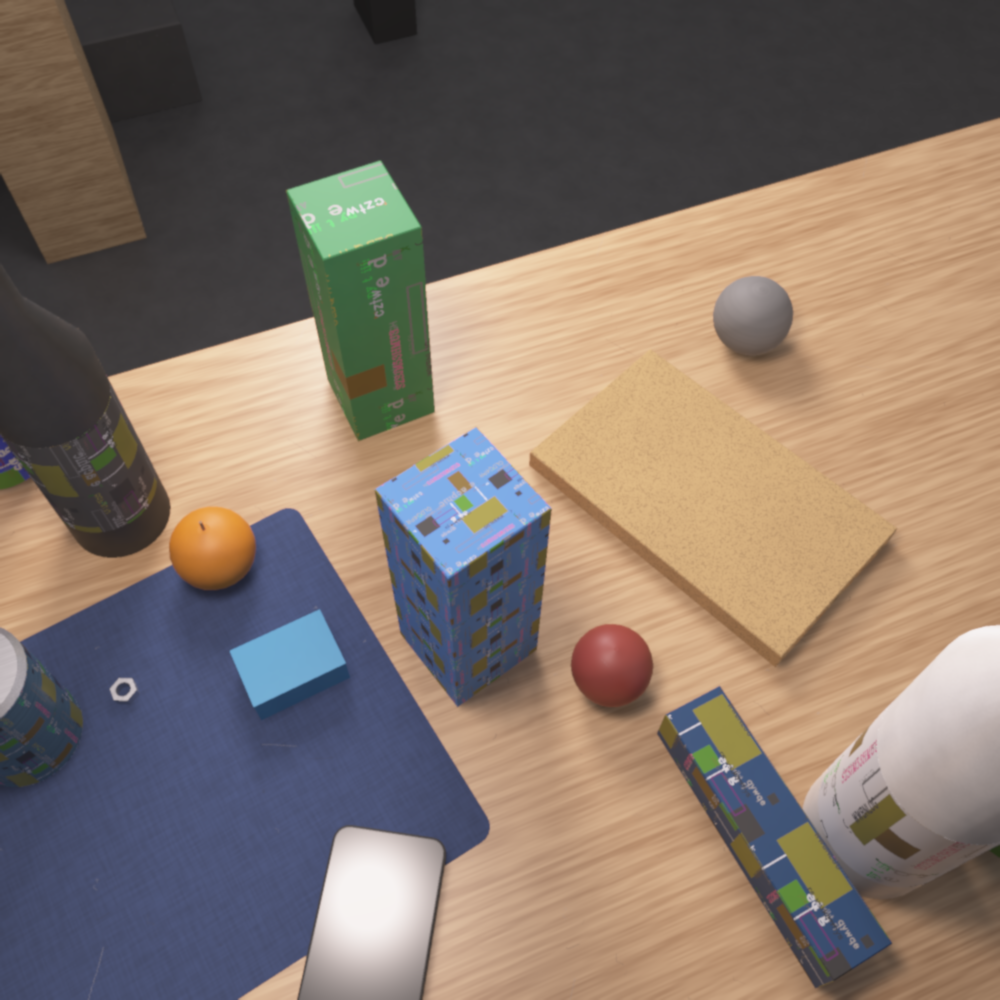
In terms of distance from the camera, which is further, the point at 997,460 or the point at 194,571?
the point at 997,460

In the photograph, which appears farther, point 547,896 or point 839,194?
point 839,194

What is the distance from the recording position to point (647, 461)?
809mm

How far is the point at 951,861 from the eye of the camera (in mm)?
564

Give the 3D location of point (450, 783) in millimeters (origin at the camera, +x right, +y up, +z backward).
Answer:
(-33, -192, -697)

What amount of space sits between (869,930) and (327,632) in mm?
393

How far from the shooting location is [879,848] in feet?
1.929

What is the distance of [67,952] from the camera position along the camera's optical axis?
64.1 centimetres

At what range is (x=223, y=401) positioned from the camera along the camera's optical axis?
859 millimetres

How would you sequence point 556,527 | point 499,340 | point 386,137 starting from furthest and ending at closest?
1. point 386,137
2. point 499,340
3. point 556,527

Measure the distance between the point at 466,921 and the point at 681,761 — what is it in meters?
0.174

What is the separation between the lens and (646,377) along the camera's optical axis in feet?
2.792

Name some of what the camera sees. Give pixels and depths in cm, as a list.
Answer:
- ball [753, 315]: 83.8 cm

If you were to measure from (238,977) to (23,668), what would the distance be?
0.756ft

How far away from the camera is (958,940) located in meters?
0.651

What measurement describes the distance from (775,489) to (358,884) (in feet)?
1.373

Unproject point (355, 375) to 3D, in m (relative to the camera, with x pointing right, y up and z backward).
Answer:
(-0.108, 0.093, -0.769)

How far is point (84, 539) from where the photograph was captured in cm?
76.3
